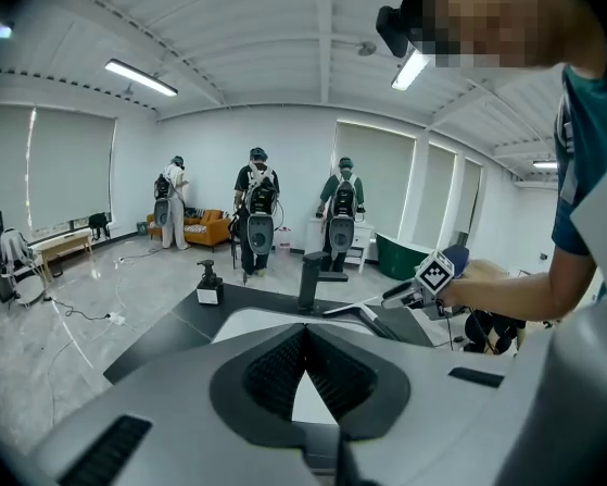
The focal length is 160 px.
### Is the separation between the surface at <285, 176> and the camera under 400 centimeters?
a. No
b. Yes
b

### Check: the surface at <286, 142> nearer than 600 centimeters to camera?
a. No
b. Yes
b

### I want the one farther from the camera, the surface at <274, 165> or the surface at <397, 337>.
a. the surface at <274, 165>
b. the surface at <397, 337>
a

